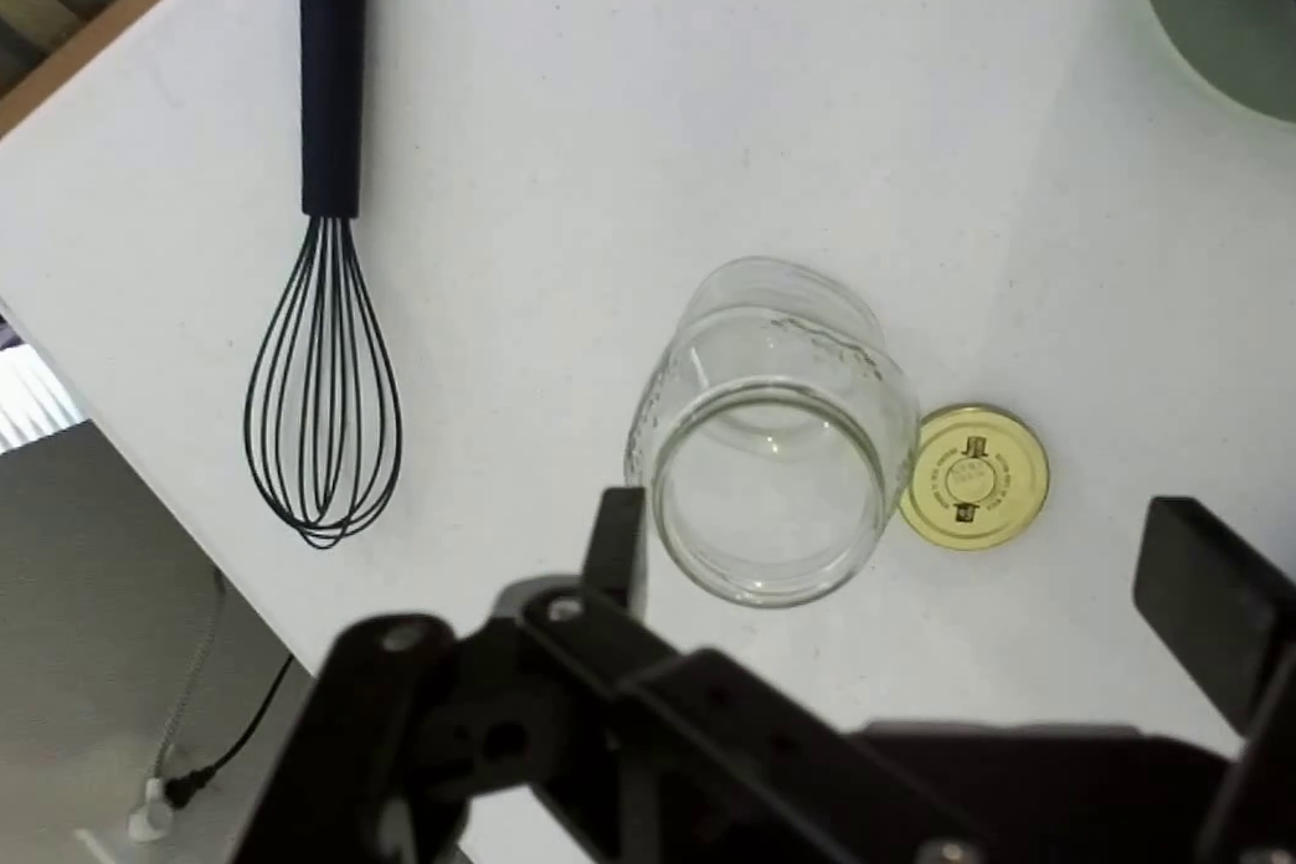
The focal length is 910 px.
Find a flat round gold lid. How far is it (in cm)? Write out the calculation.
Position in the image: (977, 477)
Opposite edges: (959, 551), (999, 408)
Size in the image = √((999 - 959)² + (551 - 408)²) = 148 px
True size ≈ 6.6 cm
Distance = focal length × true size / size in the image = 910 × 6.6 / 148 = 40.6 cm
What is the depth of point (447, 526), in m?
0.427
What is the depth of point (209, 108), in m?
0.378
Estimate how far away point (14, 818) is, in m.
0.706
